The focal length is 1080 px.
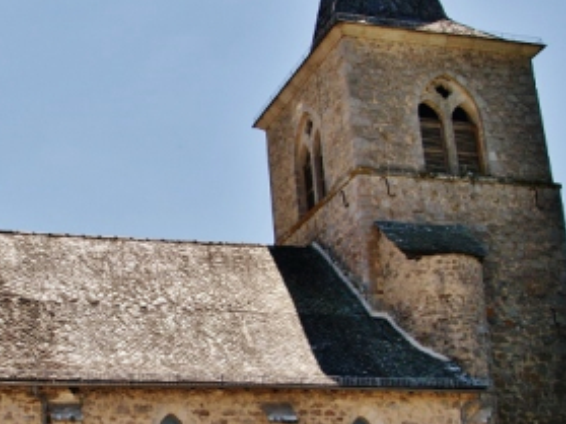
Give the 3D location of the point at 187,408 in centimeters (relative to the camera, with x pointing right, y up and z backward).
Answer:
(-172, -358, -1957)

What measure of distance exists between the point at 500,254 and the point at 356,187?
3646 mm

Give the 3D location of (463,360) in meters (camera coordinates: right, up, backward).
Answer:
(3.56, -2.97, -22.30)

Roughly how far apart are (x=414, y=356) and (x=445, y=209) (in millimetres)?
4813

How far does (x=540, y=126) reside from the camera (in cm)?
2816

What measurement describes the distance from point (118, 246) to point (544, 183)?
10.4 metres

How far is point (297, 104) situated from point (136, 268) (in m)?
7.88

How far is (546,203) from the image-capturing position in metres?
27.0

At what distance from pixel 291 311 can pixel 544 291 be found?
624 centimetres

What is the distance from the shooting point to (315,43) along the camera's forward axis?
90.9 ft

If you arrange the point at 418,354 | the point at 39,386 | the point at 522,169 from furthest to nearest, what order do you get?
the point at 522,169 > the point at 418,354 > the point at 39,386

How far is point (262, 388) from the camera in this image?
19.9 metres

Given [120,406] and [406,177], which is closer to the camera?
[120,406]

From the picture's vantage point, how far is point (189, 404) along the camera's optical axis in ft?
64.3

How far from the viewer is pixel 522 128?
2793 cm

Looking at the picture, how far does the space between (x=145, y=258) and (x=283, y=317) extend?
354 centimetres

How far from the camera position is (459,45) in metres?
28.0

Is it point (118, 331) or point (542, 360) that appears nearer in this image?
point (118, 331)

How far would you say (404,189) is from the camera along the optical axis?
25.7 meters

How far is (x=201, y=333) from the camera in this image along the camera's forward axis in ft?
70.1

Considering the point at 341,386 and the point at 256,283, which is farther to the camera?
the point at 256,283

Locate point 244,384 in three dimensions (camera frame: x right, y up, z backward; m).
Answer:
(-0.69, -3.12, -19.60)

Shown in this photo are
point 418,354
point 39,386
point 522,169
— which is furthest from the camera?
point 522,169
